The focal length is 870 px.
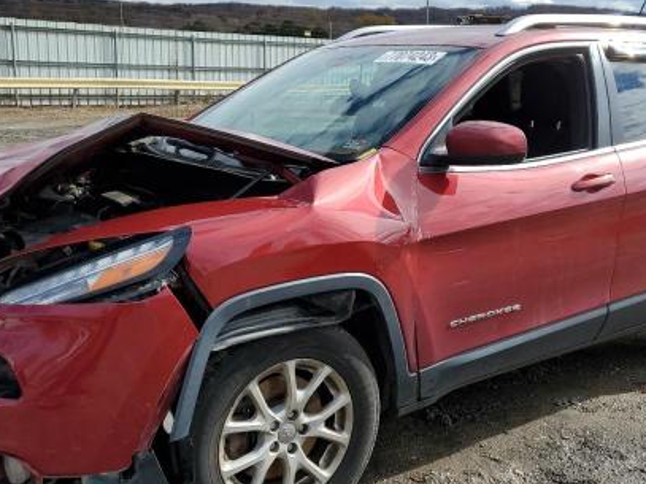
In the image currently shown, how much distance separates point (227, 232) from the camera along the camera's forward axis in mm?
2915

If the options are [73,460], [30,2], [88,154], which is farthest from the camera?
[30,2]

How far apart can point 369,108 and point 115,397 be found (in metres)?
1.78

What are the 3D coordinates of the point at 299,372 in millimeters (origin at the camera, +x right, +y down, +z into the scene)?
(-86, 470, 3129)

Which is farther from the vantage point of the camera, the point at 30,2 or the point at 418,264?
the point at 30,2

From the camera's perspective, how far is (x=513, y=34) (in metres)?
4.01

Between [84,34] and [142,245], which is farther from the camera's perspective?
[84,34]

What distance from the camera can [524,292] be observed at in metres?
3.77

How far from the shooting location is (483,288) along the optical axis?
3.60 metres

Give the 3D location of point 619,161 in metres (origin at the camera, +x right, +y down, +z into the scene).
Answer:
(1.43, -0.39, 4.15)

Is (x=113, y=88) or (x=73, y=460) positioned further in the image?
(x=113, y=88)

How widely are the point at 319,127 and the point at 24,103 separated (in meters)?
21.3

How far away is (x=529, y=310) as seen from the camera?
3.82 meters

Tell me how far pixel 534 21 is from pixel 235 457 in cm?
252

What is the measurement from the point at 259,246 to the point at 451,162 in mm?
953

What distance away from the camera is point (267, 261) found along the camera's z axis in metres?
2.95

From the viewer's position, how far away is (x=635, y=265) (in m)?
4.26

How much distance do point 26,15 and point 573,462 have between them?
67182 mm

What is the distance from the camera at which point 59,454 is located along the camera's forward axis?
2.68 meters

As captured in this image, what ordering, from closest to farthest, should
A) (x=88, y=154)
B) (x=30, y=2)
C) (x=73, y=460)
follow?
(x=73, y=460), (x=88, y=154), (x=30, y=2)

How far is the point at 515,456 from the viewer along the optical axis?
3902 millimetres

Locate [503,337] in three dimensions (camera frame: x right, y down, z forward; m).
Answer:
(0.79, 0.41, 3.76)

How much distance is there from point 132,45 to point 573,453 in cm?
2570
